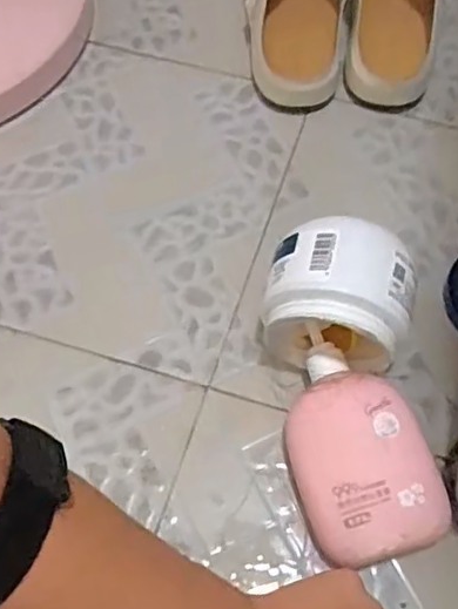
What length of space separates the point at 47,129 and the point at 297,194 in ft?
0.754

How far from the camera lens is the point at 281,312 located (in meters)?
0.433

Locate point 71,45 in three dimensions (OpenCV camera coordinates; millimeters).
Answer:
(-146, -240, 634)

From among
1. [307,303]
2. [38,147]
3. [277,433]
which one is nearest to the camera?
[307,303]

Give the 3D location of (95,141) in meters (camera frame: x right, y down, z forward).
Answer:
(-0.117, -0.143, 0.600)

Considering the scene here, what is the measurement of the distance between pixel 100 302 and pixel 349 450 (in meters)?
0.226

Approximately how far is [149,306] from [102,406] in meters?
0.085

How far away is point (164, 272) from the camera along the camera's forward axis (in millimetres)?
540

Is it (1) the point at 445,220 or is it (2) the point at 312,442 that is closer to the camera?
(2) the point at 312,442

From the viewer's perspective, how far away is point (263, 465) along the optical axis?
1.542 feet

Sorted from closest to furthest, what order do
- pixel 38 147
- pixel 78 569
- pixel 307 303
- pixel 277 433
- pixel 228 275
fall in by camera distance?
1. pixel 78 569
2. pixel 307 303
3. pixel 277 433
4. pixel 228 275
5. pixel 38 147

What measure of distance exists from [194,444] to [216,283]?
13.1cm

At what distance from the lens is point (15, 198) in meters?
0.580

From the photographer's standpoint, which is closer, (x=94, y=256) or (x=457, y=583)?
(x=457, y=583)

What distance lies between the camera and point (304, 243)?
1.452 feet

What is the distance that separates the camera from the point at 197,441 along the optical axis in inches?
18.76

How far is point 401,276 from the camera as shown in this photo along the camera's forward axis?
435mm

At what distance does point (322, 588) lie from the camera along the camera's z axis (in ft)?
1.102

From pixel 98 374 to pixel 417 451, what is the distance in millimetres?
234

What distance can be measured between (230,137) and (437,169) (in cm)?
18.1

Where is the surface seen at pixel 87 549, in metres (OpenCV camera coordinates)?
(-0.050, 0.087, 0.241)

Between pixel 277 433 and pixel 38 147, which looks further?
pixel 38 147

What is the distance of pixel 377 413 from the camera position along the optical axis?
1.427ft
